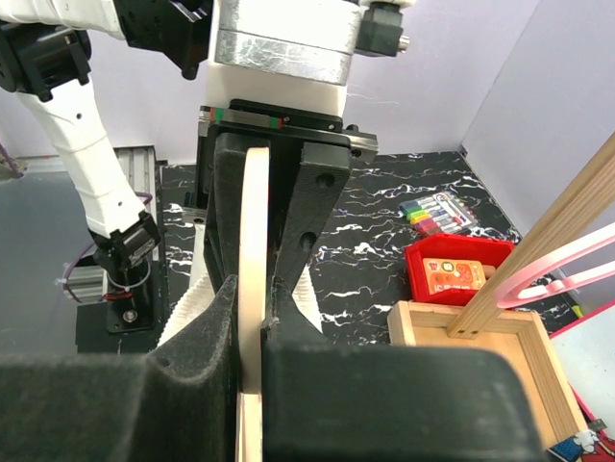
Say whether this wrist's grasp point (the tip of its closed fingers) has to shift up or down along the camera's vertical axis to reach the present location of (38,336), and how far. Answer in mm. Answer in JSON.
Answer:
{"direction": "down", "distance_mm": 132}

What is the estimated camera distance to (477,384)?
33 mm

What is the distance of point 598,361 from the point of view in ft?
2.10

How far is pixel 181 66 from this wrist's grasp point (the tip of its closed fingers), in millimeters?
171

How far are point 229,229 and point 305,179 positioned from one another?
4.0 cm

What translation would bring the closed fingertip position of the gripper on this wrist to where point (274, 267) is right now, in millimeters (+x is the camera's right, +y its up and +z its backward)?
(2, 2, -48)

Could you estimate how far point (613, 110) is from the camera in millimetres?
716

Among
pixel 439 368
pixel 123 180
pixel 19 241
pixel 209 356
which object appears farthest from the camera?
pixel 19 241

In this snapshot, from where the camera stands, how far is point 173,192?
79.3 centimetres

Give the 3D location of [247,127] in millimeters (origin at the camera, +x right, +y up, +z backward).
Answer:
(-24, 41, -165)

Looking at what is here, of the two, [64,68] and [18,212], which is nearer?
[64,68]

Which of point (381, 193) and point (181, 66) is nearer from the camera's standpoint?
point (181, 66)

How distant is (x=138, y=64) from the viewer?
713 mm

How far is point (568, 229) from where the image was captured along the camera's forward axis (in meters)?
0.48

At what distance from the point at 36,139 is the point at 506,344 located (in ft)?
3.03

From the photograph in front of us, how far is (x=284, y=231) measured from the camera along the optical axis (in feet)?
0.62

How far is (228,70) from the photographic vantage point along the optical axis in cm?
16.5

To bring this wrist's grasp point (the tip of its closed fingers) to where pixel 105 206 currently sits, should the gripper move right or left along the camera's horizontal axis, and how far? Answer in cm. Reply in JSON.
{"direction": "left", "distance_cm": 23.3}

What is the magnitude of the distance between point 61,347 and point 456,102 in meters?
0.91

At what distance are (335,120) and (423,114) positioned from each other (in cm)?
84.8

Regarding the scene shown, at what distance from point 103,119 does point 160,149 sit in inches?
4.93

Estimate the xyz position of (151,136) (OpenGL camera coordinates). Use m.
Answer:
(-0.320, 0.194, -0.832)

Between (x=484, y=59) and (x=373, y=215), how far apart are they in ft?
1.32

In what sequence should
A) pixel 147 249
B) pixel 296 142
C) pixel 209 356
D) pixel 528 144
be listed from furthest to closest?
pixel 528 144 > pixel 147 249 > pixel 296 142 > pixel 209 356

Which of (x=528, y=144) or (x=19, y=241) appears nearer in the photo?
(x=19, y=241)

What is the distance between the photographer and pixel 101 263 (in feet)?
1.87

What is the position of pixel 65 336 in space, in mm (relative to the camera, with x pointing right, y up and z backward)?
(-351, -153, -577)
